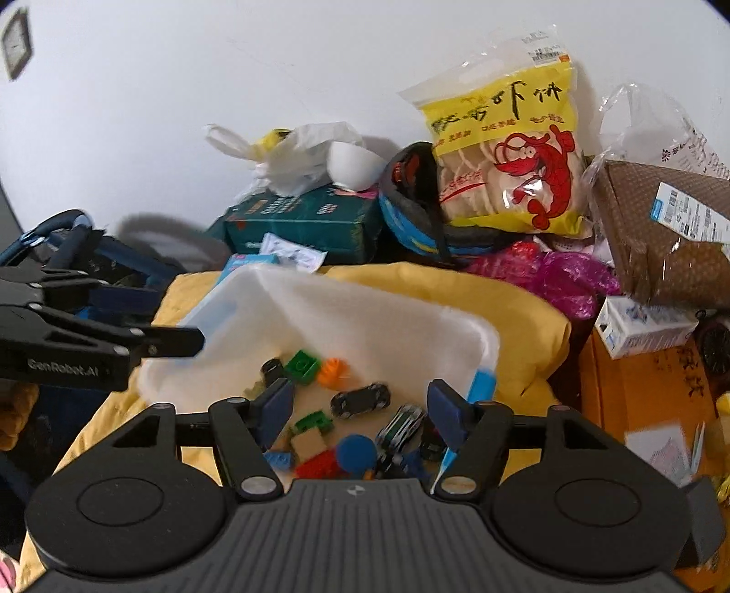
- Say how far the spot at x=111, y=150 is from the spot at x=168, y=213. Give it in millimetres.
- 297 mm.
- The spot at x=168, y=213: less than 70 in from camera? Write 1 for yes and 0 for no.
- 1
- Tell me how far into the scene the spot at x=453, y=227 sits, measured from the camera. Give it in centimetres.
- 45.0 cm.
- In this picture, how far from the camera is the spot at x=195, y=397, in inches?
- 12.2 in.
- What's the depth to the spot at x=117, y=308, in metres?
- 0.188 m.
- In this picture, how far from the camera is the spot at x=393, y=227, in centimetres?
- 50.1 cm.
